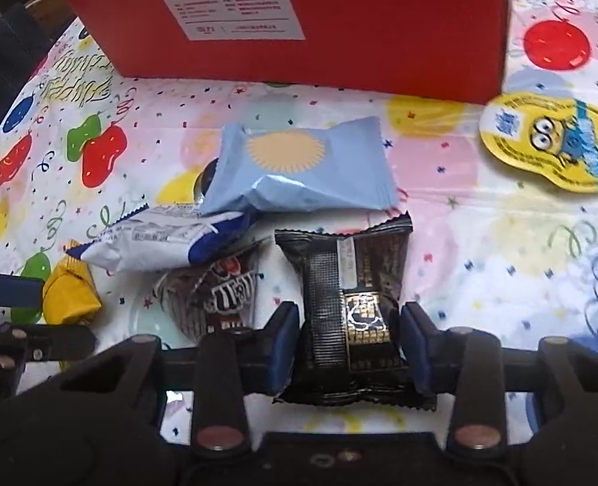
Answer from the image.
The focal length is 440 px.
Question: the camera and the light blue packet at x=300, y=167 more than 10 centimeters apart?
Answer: yes

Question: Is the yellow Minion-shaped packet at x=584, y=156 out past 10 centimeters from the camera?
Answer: yes

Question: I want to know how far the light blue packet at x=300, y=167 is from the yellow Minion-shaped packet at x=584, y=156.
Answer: 13.1 centimeters

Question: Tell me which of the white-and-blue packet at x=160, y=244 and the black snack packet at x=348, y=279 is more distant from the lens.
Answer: the white-and-blue packet

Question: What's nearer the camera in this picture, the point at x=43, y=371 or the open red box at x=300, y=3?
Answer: the open red box at x=300, y=3

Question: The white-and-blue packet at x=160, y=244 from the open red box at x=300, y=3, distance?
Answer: 12.6 centimeters

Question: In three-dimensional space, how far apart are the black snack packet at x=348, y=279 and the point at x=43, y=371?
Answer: 19.2 centimeters

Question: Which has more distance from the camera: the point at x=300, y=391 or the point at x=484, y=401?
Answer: the point at x=300, y=391

